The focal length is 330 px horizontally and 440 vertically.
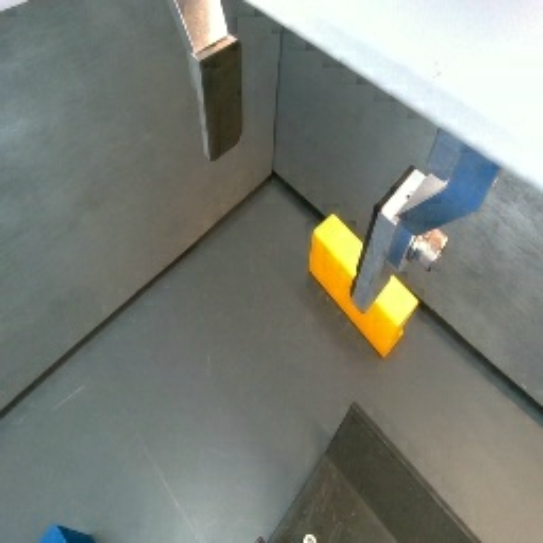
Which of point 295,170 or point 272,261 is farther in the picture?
point 295,170

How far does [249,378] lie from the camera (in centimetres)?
29.8

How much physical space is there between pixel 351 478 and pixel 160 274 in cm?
23.2

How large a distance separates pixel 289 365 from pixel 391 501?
0.369 ft

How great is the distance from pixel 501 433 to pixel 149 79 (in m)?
0.40

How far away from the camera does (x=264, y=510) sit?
0.25 meters

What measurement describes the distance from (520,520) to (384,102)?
0.29 meters

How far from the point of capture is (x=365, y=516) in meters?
0.24

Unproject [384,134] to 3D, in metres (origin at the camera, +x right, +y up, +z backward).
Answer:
(0.123, 0.107, -0.341)

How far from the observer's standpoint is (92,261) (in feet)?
1.01

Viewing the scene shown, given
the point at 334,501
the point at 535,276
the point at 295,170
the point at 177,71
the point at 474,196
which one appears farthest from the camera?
the point at 295,170

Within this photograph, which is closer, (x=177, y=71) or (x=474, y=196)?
(x=474, y=196)

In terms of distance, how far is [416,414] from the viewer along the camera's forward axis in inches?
11.08

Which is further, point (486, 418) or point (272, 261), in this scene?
point (272, 261)

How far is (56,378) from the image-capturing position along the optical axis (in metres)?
0.30

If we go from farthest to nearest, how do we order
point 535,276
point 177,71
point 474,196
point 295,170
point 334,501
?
1. point 295,170
2. point 177,71
3. point 535,276
4. point 334,501
5. point 474,196

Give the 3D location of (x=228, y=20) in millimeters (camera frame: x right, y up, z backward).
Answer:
(-42, 213, -368)

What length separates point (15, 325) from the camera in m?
0.28

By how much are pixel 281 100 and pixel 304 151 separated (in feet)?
0.20

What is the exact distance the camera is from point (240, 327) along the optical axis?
1.053ft

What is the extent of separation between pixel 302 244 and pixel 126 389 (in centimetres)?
20.6

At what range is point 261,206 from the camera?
1.290 feet

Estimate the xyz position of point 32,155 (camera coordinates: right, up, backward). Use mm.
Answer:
(-199, 76, -282)
